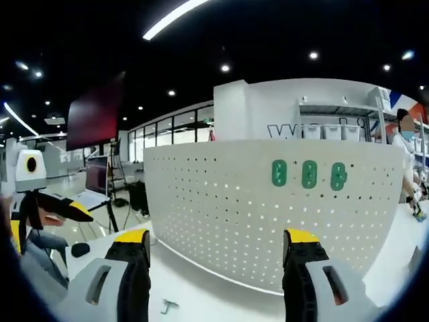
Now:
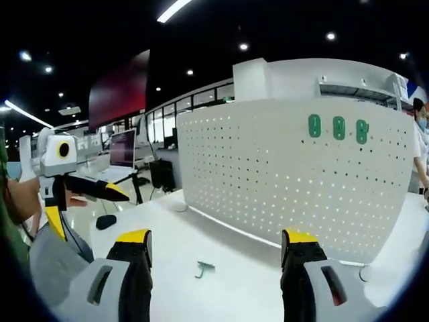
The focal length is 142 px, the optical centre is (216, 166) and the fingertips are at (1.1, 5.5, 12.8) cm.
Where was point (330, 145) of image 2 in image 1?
[297, 194]
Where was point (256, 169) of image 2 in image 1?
[226, 207]
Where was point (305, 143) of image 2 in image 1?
[268, 193]
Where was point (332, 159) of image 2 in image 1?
[299, 210]
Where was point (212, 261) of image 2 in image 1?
[176, 300]
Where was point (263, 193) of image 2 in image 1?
[234, 232]
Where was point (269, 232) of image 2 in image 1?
[245, 271]
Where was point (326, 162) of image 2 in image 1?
[292, 213]
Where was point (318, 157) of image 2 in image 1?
[283, 208]
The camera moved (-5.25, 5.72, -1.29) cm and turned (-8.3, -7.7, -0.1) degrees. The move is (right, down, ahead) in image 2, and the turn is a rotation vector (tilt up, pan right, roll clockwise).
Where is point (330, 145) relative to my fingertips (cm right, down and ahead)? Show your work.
Same point in image 1: (297, 194)
Lens distortion: too large to triangulate
Depth ≈ 20.0 cm
Right of the camera ≈ 21.1 cm
Down from the camera ≈ -3.9 cm
Offset = (right, down, depth) − fingertips = (21.1, -3.9, 20.0) − (1.1, 5.5, 12.8) = (20.0, -9.4, 7.2) cm
Would the fingertips close on that exact spot? no
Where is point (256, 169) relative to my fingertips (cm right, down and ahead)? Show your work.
Same point in image 1: (226, 207)
Lens distortion: too large to triangulate
Depth ≈ 32.4 cm
Right of the camera ≈ 9.3 cm
Down from the camera ≈ 0.8 cm
Offset = (right, down, depth) − fingertips = (9.3, 0.8, 32.4) − (1.1, 5.5, 12.8) = (8.2, -4.7, 19.6) cm
Would the fingertips close on that exact spot? no
